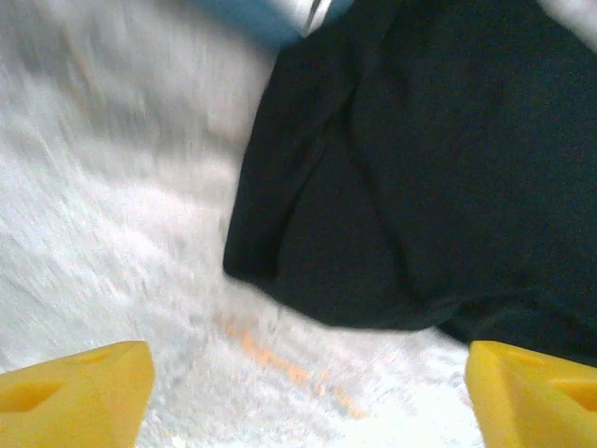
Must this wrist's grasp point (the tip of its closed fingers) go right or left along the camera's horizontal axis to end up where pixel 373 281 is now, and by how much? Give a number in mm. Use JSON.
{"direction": "right", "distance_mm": 45}

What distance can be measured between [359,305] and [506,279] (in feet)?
0.423

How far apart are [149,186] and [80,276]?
6.3 centimetres

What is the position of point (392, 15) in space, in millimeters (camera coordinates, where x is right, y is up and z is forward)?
(65, 152, 264)

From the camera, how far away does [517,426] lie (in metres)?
0.072

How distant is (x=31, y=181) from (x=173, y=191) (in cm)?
7.4

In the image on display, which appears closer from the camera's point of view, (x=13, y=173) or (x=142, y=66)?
(x=13, y=173)

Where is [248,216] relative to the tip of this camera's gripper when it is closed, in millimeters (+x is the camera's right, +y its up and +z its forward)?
(-34, 40, 131)

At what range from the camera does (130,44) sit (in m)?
0.220

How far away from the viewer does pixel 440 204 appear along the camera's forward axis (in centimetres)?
26.8

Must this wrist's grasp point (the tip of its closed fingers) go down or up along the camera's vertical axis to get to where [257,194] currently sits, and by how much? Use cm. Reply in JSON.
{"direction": "up", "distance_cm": 5.3}

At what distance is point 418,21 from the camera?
0.274 meters

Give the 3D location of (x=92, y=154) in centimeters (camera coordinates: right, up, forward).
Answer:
(-12.1, 4.0, 20.8)

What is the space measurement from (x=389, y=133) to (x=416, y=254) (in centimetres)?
8.7

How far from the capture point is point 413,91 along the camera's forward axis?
0.266 m

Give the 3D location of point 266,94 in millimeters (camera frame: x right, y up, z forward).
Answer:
(-23, 82, 231)

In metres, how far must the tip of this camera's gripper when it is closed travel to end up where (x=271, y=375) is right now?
0.150

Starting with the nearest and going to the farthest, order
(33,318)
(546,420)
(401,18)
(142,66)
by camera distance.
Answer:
(546,420)
(33,318)
(142,66)
(401,18)

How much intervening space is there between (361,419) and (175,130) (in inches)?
8.81

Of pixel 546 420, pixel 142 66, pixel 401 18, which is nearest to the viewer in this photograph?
pixel 546 420

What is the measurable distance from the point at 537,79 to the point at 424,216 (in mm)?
173

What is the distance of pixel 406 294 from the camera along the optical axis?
9.60 inches

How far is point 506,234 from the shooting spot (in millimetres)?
287

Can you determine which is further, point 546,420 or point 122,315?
point 122,315

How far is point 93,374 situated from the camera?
0.236 feet

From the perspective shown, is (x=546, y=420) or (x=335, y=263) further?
(x=335, y=263)

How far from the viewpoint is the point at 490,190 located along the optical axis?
285mm
